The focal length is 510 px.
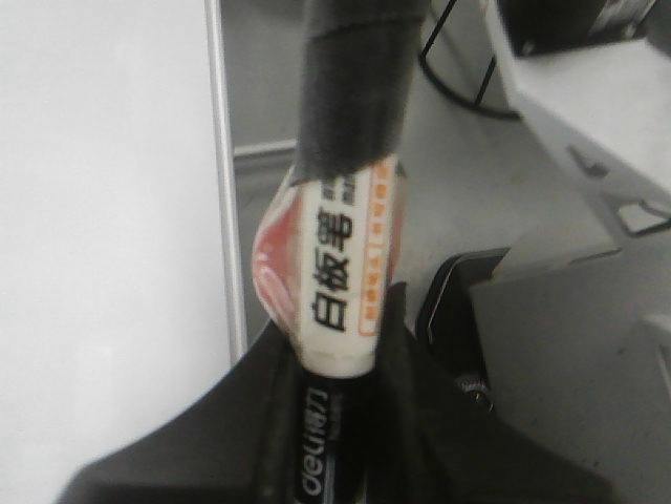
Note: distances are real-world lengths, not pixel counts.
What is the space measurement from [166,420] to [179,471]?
0.305 m

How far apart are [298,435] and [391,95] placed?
6.7cm

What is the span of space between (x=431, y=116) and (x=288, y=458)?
1.260 m

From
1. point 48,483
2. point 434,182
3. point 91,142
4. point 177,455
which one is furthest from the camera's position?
point 434,182

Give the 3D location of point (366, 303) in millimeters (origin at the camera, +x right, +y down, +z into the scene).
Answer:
(5, 14, 93)

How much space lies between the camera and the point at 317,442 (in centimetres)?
10.1

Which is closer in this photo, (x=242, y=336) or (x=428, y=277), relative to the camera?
(x=242, y=336)

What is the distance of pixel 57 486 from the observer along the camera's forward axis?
0.888 ft

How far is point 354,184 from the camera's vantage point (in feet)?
0.276

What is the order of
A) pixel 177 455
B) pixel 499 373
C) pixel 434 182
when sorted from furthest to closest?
pixel 434 182 > pixel 499 373 > pixel 177 455

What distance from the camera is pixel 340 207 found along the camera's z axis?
0.087 meters

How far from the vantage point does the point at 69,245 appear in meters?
0.312

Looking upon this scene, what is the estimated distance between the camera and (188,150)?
1.356 feet

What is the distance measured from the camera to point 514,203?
3.876 feet

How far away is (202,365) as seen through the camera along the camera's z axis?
1.205 feet

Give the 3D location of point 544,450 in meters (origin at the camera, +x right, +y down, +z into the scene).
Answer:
(0.028, 0.030, 0.070)

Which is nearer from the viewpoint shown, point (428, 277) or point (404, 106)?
point (404, 106)

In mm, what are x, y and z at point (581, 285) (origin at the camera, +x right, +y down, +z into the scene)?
(278, 64, 588)

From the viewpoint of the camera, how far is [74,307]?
30.4 centimetres

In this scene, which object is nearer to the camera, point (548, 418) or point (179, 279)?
point (179, 279)

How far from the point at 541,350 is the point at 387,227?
0.655 m

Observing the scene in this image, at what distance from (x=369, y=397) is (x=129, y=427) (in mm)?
264

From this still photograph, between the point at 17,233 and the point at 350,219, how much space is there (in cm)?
27.2
